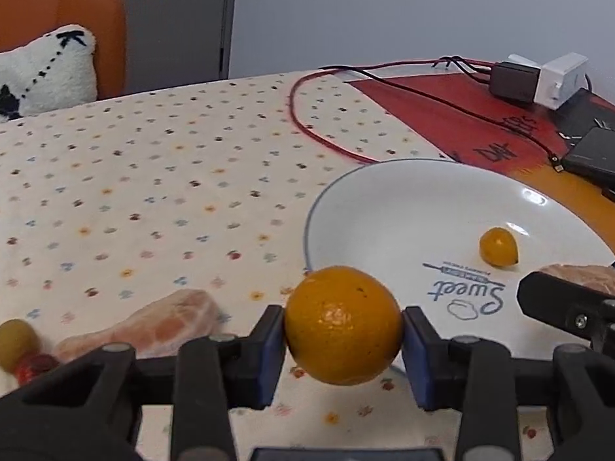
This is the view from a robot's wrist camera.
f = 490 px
1. When the small orange at (343, 324) is spotted after the green-brown fruit at (16, 339) during a straight side-to-side glance across the photo, toward which side, right or left, is the glance moving?
1. left 2. right
2. right
2. Viewing this image upside down (turned, not mirrored), which side of the small orange at (343, 324) is the green-brown fruit at (16, 339) on, left or right?
1. left 2. right
2. right
3. Does the white plate at (409, 223) come after or before the image centre in a right-to-left scan?
1. after 2. before
2. before
